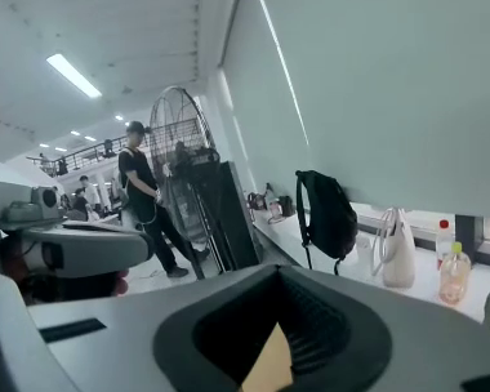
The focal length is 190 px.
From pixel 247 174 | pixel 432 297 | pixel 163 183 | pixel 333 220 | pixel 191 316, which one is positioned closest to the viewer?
pixel 191 316

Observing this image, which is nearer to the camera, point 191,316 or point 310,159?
point 191,316

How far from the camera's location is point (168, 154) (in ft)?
3.122

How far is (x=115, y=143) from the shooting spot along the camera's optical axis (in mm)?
3938

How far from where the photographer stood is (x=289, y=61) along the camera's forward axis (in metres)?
1.027

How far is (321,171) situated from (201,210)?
0.746m

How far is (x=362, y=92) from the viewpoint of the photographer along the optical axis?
638 millimetres

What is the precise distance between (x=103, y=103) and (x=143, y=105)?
2.538ft

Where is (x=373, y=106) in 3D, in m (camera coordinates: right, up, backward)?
(0.503, 0.352, -0.613)

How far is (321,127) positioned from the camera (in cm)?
98.3

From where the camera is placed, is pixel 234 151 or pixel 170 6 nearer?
pixel 170 6

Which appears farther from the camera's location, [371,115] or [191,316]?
[371,115]

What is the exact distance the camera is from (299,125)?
120.2 cm

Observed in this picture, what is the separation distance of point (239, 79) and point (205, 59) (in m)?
1.028

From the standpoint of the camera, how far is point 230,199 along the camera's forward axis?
1858 mm

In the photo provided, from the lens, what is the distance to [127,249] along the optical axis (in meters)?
0.152

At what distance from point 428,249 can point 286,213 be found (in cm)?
127.9

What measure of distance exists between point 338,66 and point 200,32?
7.631 feet

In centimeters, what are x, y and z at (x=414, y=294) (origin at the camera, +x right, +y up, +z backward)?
(56.4, -36.8, -49.3)

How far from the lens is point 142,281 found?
227.9 cm

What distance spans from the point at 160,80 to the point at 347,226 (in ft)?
11.548

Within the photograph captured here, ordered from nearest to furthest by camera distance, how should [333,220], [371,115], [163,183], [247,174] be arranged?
[371,115] → [333,220] → [163,183] → [247,174]

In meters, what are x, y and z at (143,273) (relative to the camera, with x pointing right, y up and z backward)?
(-1.372, -1.056, -2.504)
